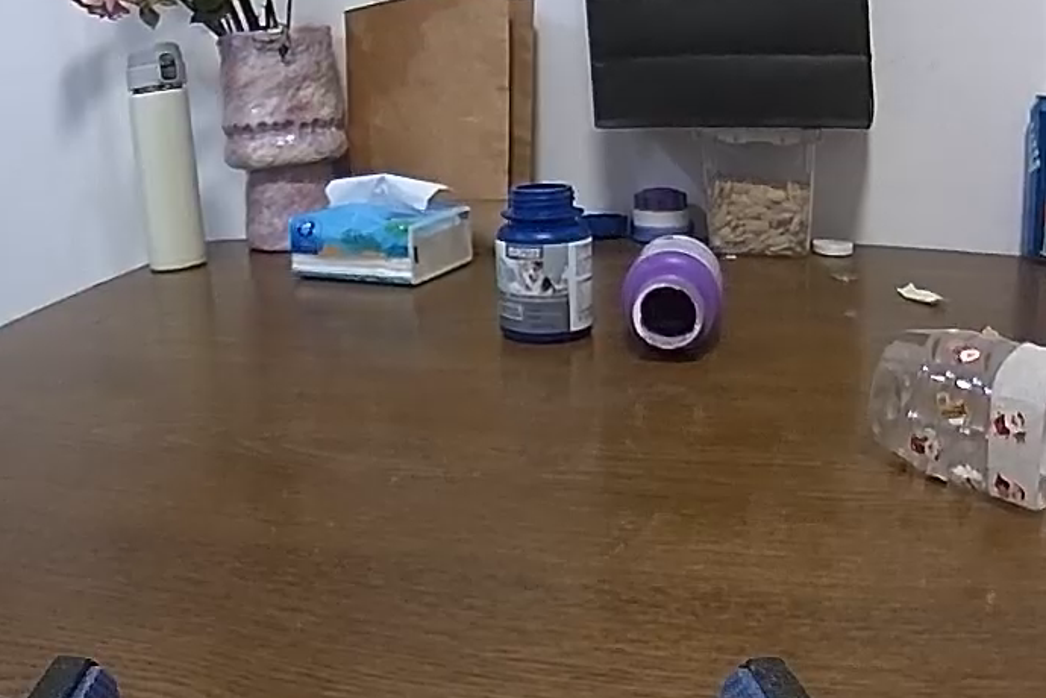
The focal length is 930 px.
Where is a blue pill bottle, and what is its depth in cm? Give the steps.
Position in the image: (544, 267)
Endpoints: (494, 265), (591, 261)
Size in pixels = √((591 − 494)² + (265 − 261)²) = 97 px
Actual size ≈ 6.2 cm
Depth = focal length × actual size ÷ size in pixels = 930 × 6.2 ÷ 97 = 59.4 cm
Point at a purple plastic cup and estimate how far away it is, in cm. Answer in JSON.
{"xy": [673, 295], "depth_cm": 53.8}
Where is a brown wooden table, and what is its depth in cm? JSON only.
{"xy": [435, 568], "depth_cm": 34.6}
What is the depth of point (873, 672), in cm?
25.8
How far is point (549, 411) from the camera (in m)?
0.485
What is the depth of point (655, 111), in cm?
76.7
